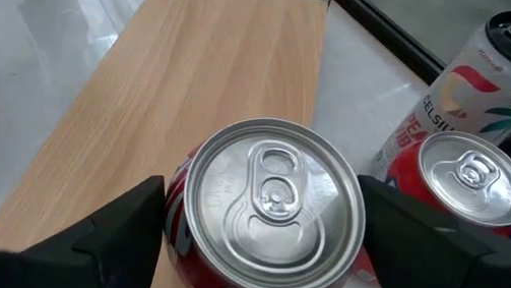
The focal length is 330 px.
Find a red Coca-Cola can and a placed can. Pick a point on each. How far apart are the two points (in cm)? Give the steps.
Red Coca-Cola can: pixel (452, 171), depth ≈ 16.8 cm
Placed can: pixel (265, 224), depth ≈ 8.7 cm
Difference across the image ≈ 10.4 cm
Depth difference = 16.8 - 8.7 = 8.1 cm
Straight-line distance = √(difference across the image² + depth difference²) = √(10.4² + 8.1²) = 13.2 cm
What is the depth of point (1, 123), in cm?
30.7
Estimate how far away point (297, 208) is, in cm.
9.0
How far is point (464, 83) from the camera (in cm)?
19.4
